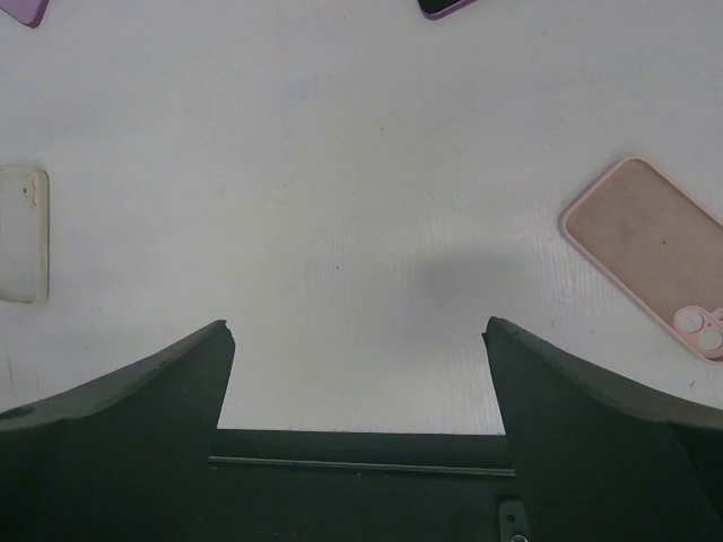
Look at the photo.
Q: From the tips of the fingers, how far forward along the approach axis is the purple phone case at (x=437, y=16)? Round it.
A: Roughly 30 cm.
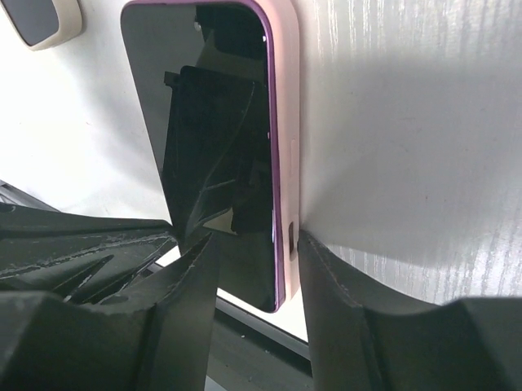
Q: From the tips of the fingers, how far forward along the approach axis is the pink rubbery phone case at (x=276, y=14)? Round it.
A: Roughly 2 cm.
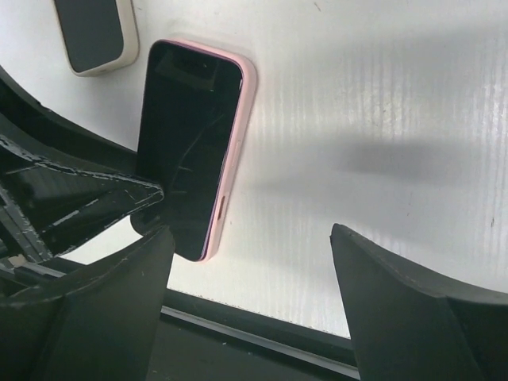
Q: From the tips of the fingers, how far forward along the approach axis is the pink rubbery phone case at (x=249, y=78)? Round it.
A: Roughly 8 cm.
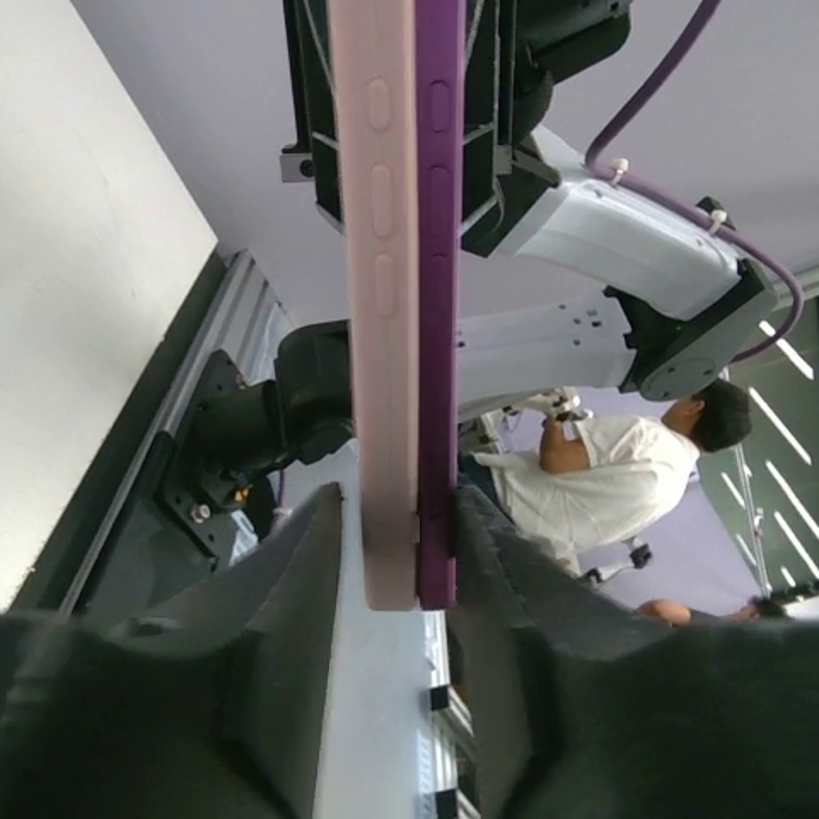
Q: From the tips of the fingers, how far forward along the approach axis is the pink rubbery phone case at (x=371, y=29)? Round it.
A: Roughly 2 cm.
